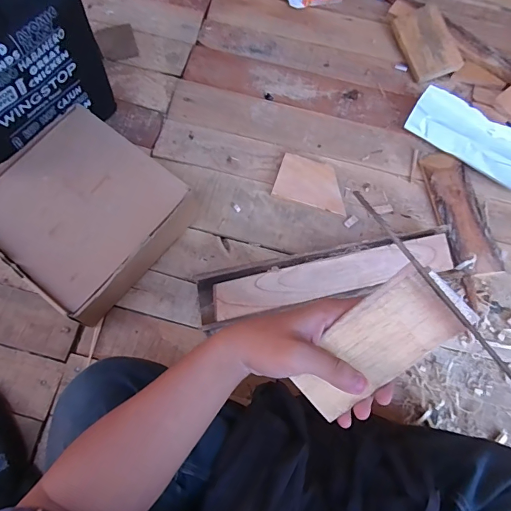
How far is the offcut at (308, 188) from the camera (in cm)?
74.2
